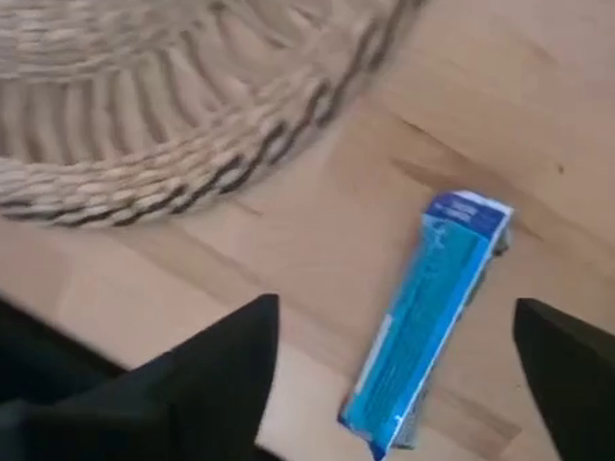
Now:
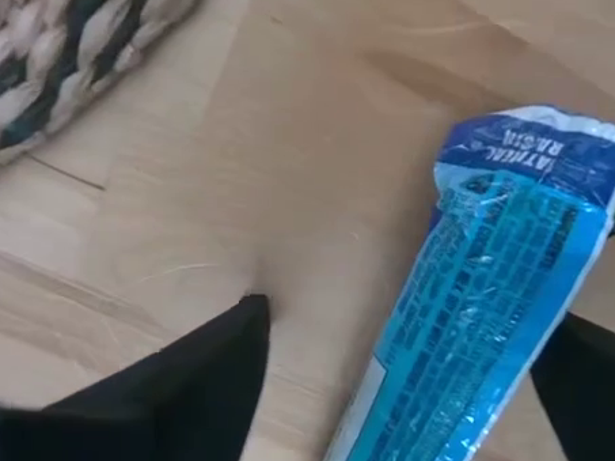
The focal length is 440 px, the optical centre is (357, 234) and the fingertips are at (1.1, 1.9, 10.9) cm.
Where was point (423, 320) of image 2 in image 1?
[412, 289]
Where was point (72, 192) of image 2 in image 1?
[245, 215]
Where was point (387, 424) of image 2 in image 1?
[391, 349]
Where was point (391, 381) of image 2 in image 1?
[395, 324]
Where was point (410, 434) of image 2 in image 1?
[402, 352]
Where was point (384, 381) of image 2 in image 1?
[391, 324]
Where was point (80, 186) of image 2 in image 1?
[250, 213]
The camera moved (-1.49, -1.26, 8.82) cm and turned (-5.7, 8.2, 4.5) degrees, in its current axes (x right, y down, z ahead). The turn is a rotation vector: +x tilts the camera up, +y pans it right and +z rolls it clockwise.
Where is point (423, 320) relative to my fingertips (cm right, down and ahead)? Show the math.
In image 1: (412, 289)
Lens distortion: small
With the camera's turn undone = (412, 289) rotated by (5.7, -8.2, -4.5) degrees = (351, 243)
Shift in y = 243 - 320 = -77 px
Pixels from centre = 243 - 234 = 9 px
Depth = (focal length * move down - pixels from centre * move ahead) / shift = (440 * (-1.26) - 9 * 8.82) / (-77) = (-554.4 - 79.38) / (-77) = -633.78 / (-77) = 8.2 cm
Right of the camera = (x - centre x) * depth / focal length = (423 - 357) * 8.2 / 440 = 1.2 cm
Down from the camera = (y - centre y) * depth / focal length = (320 - 234) * 8.2 / 440 = 1.6 cm
Offset = (right, down, depth) - fingertips = (1.2, 1.6, 8.2) - (1.1, 1.9, 10.9) = (0.1, -0.3, -2.7) cm
Between the fingers? maybe
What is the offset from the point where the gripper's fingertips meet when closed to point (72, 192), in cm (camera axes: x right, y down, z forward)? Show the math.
In image 1: (245, 215)
Lens distortion: small
With the camera's turn undone = (245, 215) rotated by (5.7, -8.2, -4.5) degrees = (171, 181)
Shift in x = 171 - 72 = 99 px
Pixels from centre = 171 - 357 = -186 px
Depth = (focal length * move right - pixels from centre * move ahead) / shift = (440 * (-1.49) - (-186) * 8.82) / 99 = (-655.6 - (-1640.52)) / 99 = 984.92 / 99 = 9.9 cm
Right of the camera = (x - centre x) * depth / focal length = (72 - 357) * 9.9 / 440 = -6.4 cm
Down from the camera = (y - centre y) * depth / focal length = (192 - 234) * 9.9 / 440 = -0.9 cm
Offset = (right, down, depth) - fingertips = (-6.4, -0.9, 9.9) - (1.1, 1.9, 10.9) = (-7.5, -2.8, -1.0) cm
Between the fingers? no
